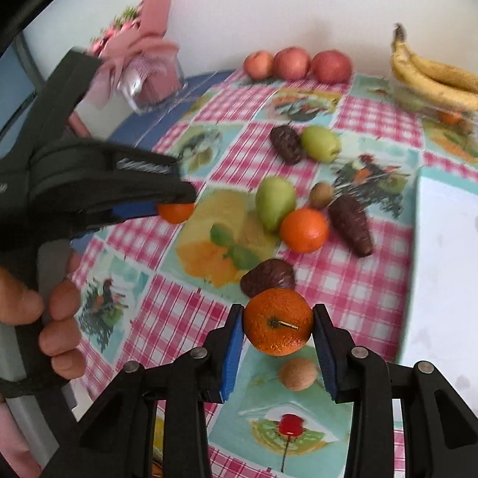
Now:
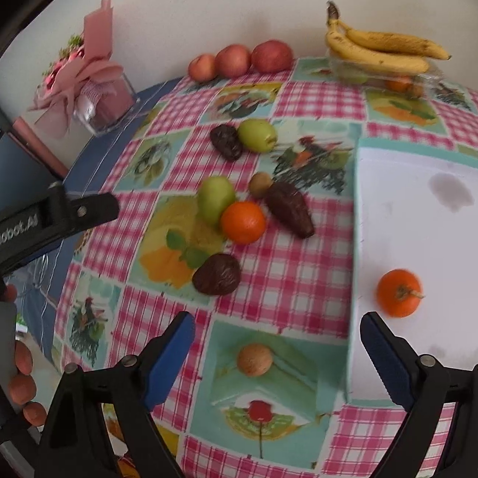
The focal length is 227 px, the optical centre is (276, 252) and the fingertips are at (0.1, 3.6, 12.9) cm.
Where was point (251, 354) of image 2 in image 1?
[298, 367]
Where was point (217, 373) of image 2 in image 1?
[252, 383]
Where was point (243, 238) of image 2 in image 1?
[305, 247]
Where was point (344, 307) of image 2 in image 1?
[390, 331]
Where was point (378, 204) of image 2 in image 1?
[432, 234]
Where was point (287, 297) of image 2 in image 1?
[338, 314]
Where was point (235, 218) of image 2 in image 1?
[301, 225]
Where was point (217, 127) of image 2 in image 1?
[278, 127]
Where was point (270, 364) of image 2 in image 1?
[314, 380]
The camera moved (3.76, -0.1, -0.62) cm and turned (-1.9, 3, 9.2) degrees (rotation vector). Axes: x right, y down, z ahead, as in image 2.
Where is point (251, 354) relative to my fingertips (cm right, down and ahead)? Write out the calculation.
In image 1: (298, 367)
Lens distortion: too large to triangulate
Depth ≈ 14.9 cm
Right of the camera ≈ -1.7 cm
Down from the camera ≈ 7.2 cm
From the fingertips = (right, down, depth) − fingertips = (-1.7, 7.2, 14.9) − (0.1, 3.6, 12.9) = (-1.8, 3.6, 2.0) cm
Between the fingers? no
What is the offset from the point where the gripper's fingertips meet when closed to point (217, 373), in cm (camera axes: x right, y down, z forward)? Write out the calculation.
In image 1: (252, 383)
Lens distortion: too large to triangulate
Depth ≈ 16.3 cm
Right of the camera ≈ -4.8 cm
Down from the camera ≈ 10.0 cm
From the fingertips = (right, down, depth) − fingertips = (-4.8, 10.0, 16.3) − (0.1, 3.6, 12.9) = (-4.9, 6.4, 3.4) cm
Between the fingers? no
